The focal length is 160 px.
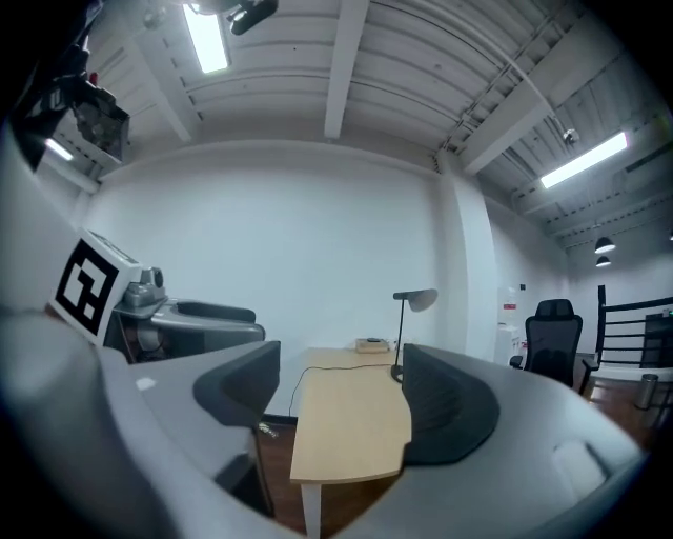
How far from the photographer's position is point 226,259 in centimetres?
113.3

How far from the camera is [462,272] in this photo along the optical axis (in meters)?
1.242

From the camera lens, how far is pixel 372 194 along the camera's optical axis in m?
1.423

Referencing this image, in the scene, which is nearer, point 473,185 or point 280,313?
point 280,313

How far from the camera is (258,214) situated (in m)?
1.229

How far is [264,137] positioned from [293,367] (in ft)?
7.017

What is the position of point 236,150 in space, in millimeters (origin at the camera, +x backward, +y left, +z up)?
(-1298, 1103, 1261)

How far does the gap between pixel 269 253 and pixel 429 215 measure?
159.2 centimetres

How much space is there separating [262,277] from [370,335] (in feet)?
3.191

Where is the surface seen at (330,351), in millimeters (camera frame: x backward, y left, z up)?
(-1086, 60, -614)

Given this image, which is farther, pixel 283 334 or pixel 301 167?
pixel 301 167

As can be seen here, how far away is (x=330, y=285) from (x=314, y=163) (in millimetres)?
1182

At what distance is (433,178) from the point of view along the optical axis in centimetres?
158.0

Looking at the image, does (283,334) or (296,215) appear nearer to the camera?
(283,334)

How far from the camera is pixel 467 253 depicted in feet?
4.006

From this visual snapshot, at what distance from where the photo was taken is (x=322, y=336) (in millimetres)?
1157

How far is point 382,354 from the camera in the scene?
3.456ft

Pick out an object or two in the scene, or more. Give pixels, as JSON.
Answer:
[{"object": "table", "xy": [352, 425]}]
